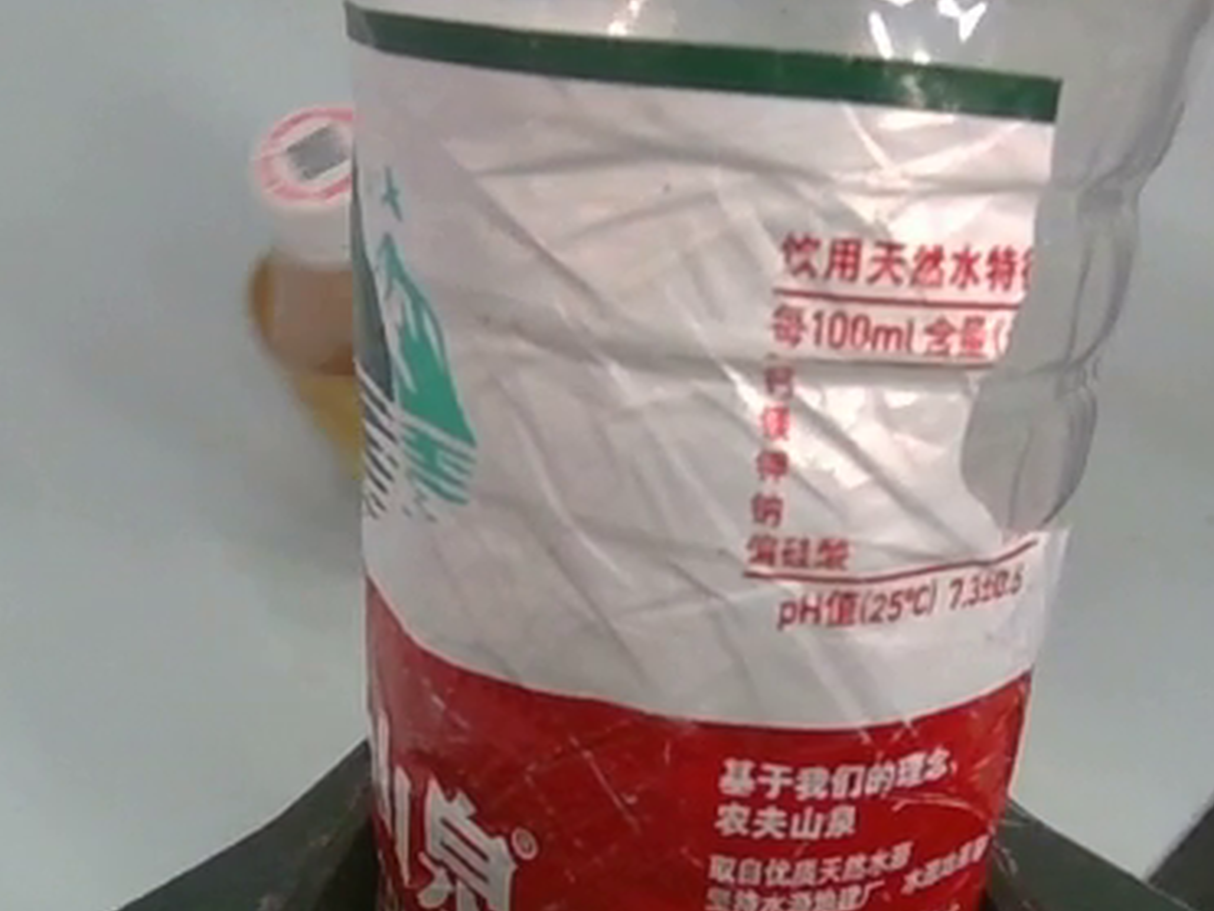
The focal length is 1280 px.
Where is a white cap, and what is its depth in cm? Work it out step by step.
Pixel: (308, 151)
Opposite edges: (301, 112), (301, 259)
Span in pixels = 259 - 112 = 147 px
Real span ~ 3.0 cm
Distance = focal length * real span / span in pixels = 1280 * 3.0 / 147 = 26.1 cm
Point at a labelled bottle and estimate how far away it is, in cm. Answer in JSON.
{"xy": [771, 109], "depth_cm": 6.4}
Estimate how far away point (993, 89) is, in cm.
6.5
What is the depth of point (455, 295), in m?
0.072
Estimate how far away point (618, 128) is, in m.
0.065
